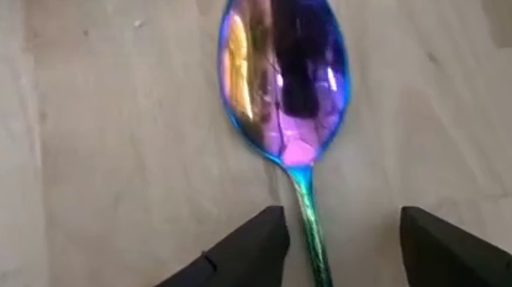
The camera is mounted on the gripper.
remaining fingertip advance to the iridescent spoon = 0.9 centimeters
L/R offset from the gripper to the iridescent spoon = Left 1.5 centimeters
